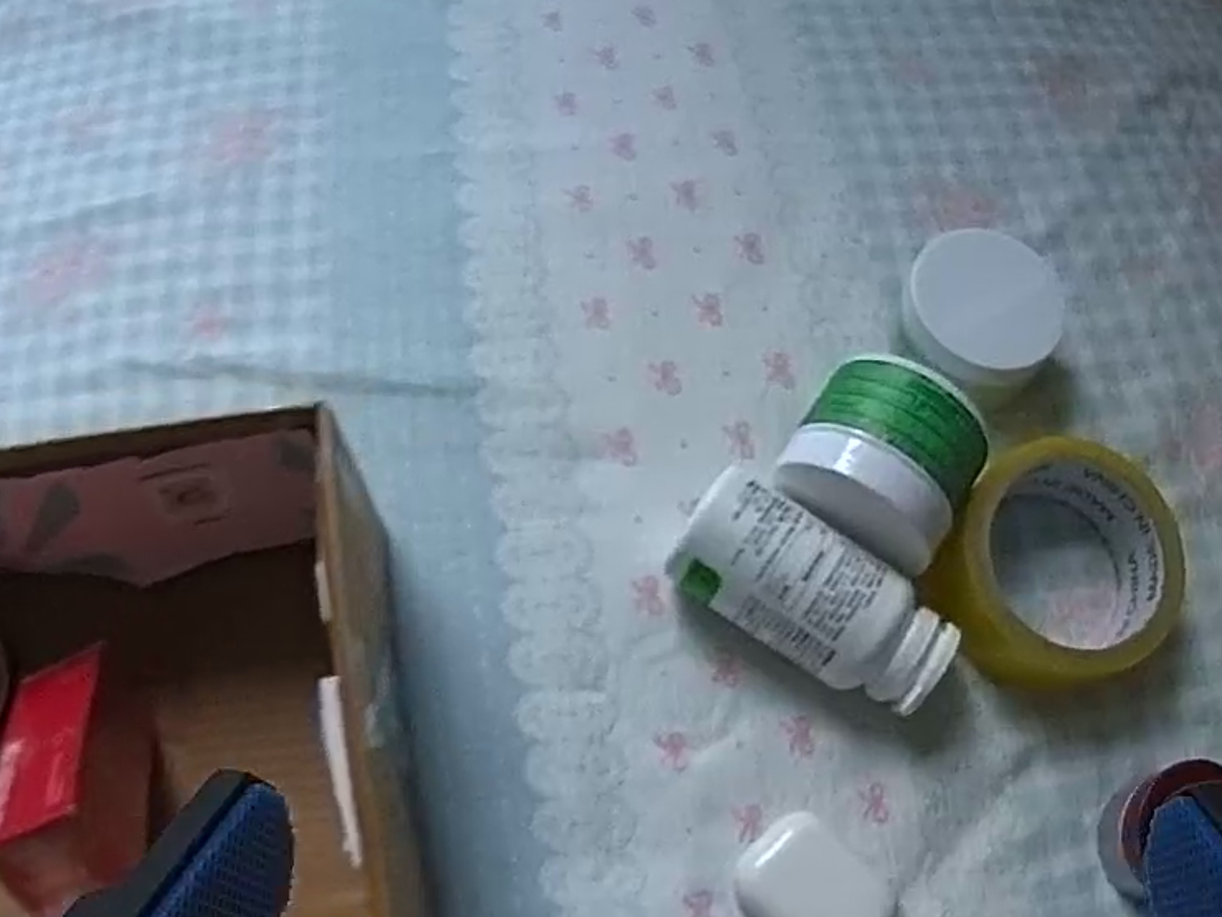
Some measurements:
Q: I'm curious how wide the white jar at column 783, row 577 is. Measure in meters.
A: 0.047 m
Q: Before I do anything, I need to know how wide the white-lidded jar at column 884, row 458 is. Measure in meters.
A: 0.064 m
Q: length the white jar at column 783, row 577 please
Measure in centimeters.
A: 10.4 cm
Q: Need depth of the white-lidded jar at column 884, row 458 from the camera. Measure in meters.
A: 0.346 m
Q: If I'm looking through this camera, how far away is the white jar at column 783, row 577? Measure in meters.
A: 0.348 m
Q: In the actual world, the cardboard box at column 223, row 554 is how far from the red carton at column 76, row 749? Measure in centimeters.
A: 10.8 cm
